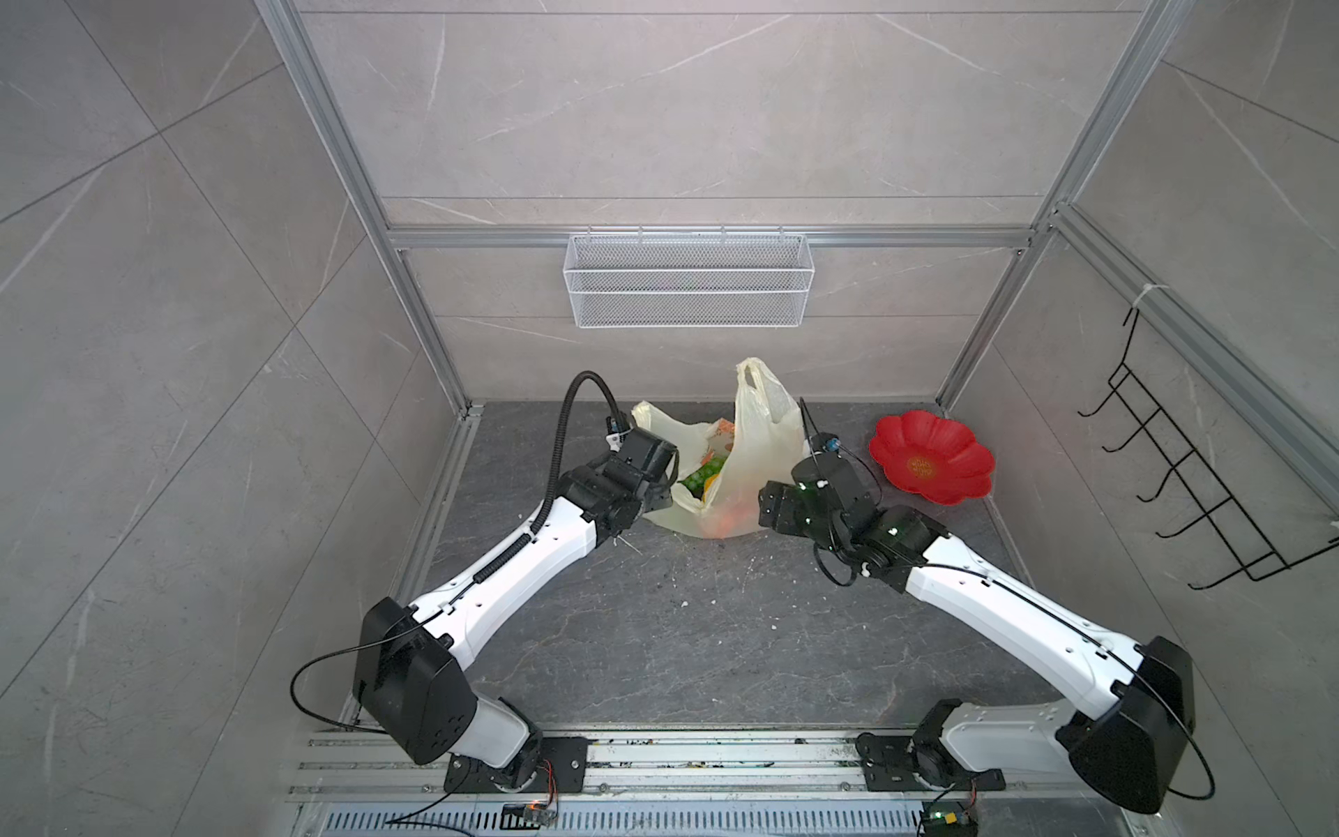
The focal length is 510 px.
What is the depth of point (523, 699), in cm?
81.1
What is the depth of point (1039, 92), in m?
0.78
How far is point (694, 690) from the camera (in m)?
0.82
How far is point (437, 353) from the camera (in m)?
1.11
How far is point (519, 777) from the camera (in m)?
0.66
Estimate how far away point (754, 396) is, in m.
0.79
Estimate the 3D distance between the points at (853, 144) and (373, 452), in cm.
97.8
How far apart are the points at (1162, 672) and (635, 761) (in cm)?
65.1
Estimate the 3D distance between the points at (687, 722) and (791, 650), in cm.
20.6
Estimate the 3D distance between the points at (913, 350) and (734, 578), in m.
0.67
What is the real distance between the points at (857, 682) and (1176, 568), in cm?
46.9
